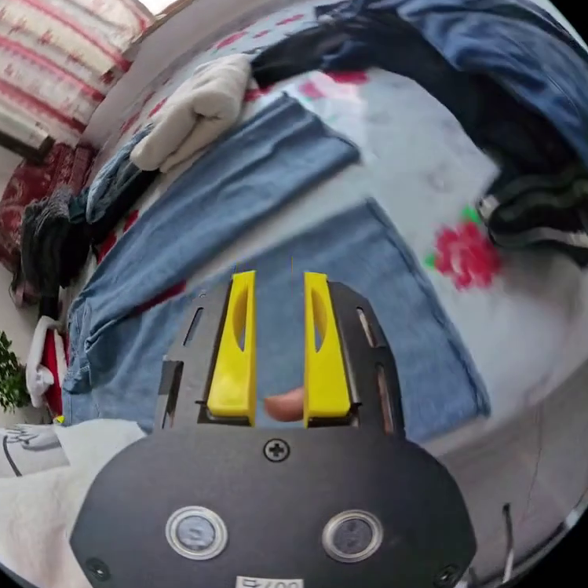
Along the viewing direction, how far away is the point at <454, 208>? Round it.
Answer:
21 cm
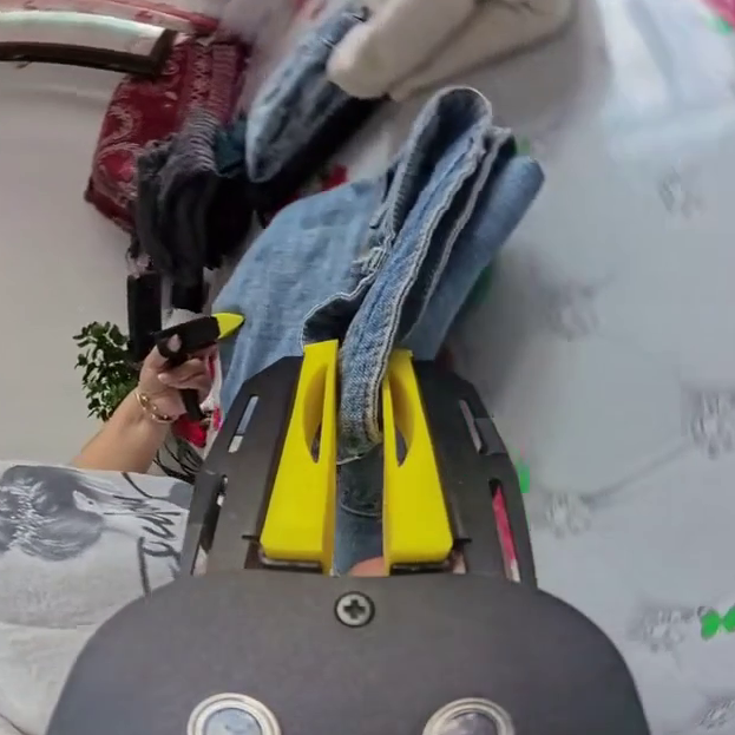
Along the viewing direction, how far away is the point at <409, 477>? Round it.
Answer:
7 cm
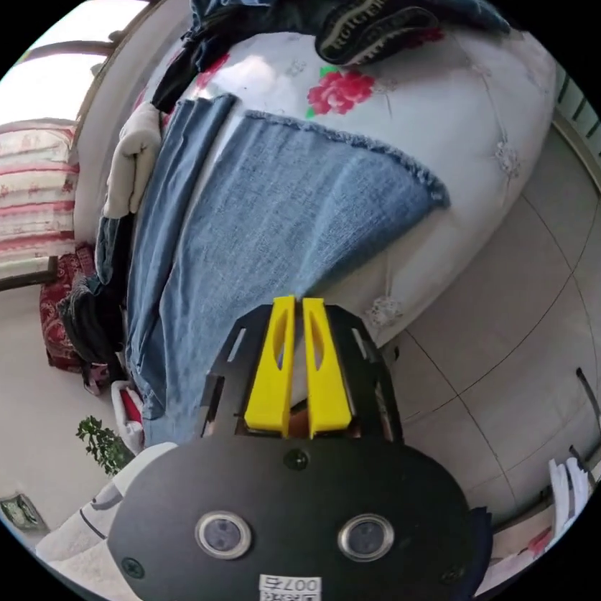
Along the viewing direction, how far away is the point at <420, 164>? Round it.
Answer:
13 cm
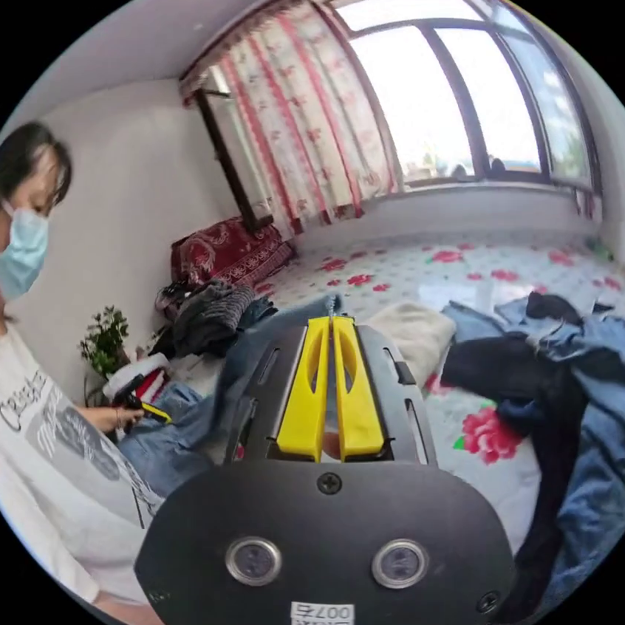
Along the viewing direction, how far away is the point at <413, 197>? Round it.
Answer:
126 cm
